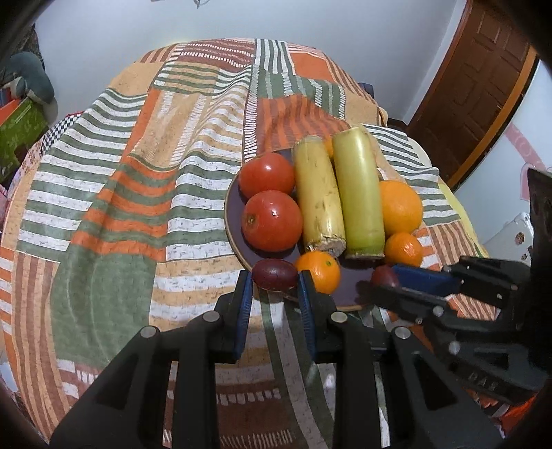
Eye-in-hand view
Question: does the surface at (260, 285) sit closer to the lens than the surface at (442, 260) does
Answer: Yes

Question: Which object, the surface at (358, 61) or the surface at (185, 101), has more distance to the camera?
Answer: surface at (358, 61)

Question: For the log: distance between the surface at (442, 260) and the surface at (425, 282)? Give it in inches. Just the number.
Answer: 5.6

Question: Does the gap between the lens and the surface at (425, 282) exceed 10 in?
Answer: No

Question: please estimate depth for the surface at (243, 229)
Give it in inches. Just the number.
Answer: 6.3

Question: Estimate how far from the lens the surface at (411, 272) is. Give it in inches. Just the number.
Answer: 5.0

